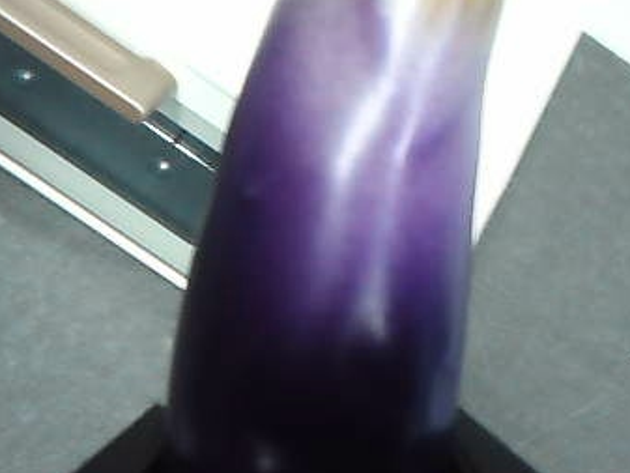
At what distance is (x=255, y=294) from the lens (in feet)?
0.270

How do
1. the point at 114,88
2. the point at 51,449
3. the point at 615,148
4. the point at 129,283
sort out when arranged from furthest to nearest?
1. the point at 615,148
2. the point at 129,283
3. the point at 51,449
4. the point at 114,88

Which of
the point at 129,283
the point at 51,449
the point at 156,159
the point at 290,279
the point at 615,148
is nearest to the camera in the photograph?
the point at 290,279

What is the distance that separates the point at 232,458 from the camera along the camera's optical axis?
0.083 metres

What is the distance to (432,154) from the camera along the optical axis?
8.4cm

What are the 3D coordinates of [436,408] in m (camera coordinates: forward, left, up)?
(0.089, -0.013, -0.018)

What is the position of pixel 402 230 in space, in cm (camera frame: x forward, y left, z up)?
(8.3, -0.9, 0.1)

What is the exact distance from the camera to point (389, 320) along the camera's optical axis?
3.28 inches

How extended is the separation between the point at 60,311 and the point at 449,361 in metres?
0.429

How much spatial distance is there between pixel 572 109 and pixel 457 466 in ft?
2.221

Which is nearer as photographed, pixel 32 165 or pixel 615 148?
pixel 32 165

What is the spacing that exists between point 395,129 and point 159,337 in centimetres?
43.7

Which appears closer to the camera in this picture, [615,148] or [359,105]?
[359,105]

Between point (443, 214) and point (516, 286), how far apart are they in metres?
0.554

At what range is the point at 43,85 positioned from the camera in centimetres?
41.2

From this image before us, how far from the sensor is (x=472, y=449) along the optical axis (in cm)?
10.2

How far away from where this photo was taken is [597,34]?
777mm

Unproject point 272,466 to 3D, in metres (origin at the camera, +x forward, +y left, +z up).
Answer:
(0.082, 0.004, -0.022)

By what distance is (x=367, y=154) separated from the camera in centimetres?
8.2

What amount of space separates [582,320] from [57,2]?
446mm

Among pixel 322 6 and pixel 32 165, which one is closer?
pixel 322 6

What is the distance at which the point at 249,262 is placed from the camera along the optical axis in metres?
0.083

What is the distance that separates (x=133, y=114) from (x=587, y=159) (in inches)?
18.64
